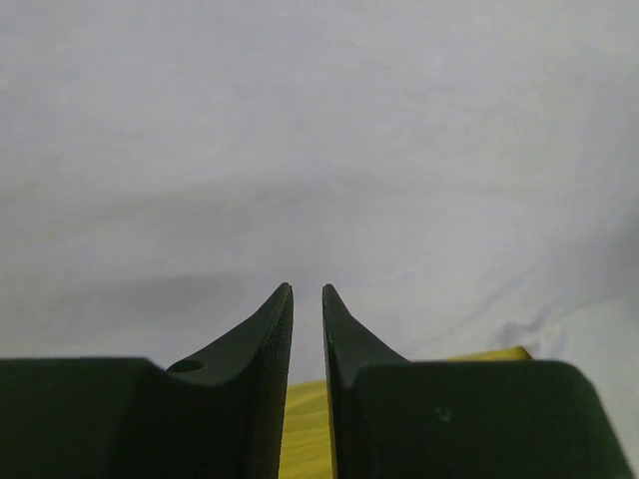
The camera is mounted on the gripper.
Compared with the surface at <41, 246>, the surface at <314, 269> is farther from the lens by 0.043m.
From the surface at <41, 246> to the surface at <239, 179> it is 0.093m.
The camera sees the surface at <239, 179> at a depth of 0.196m.
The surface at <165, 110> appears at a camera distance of 0.181m.
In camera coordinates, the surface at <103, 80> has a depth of 0.171m.
